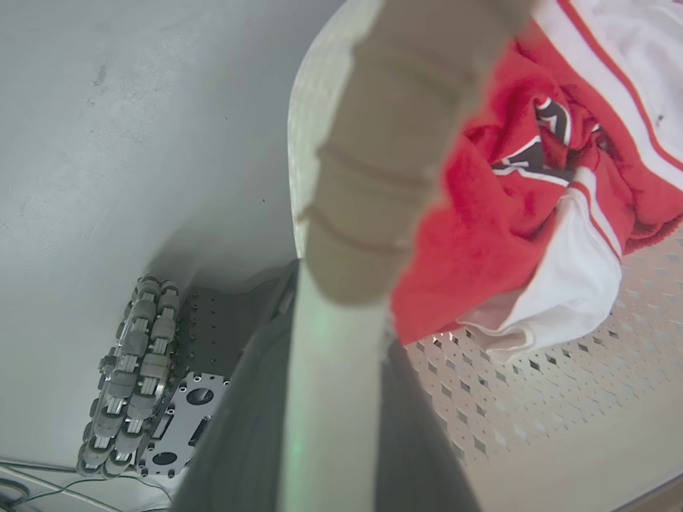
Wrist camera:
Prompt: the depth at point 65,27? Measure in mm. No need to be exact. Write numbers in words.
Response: two hundred eighty-four millimetres

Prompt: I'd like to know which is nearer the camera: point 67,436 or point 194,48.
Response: point 194,48

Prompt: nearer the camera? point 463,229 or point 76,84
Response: point 463,229

